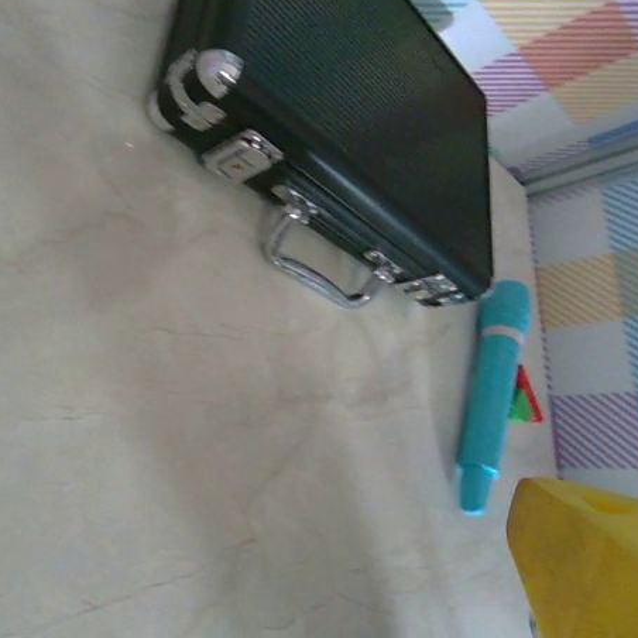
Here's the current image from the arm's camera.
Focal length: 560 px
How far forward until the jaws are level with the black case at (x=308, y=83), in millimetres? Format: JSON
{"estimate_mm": 255}
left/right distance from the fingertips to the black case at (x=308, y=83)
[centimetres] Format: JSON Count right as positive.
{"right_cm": 3.8}
